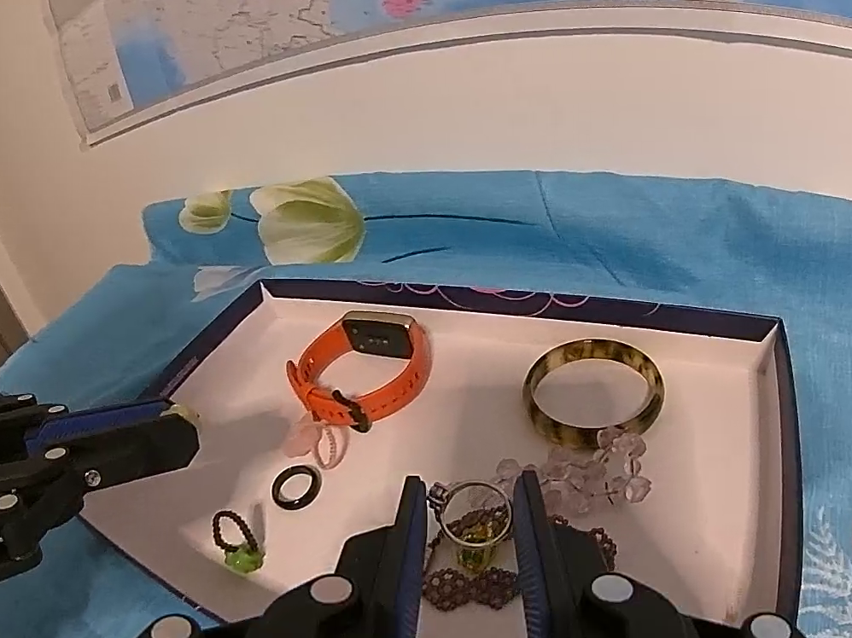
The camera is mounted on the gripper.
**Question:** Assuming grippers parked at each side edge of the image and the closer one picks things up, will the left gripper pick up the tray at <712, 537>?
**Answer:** No

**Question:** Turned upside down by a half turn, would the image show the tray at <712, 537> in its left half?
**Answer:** Yes

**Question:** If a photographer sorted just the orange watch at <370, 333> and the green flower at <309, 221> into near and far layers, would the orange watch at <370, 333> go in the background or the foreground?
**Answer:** The foreground

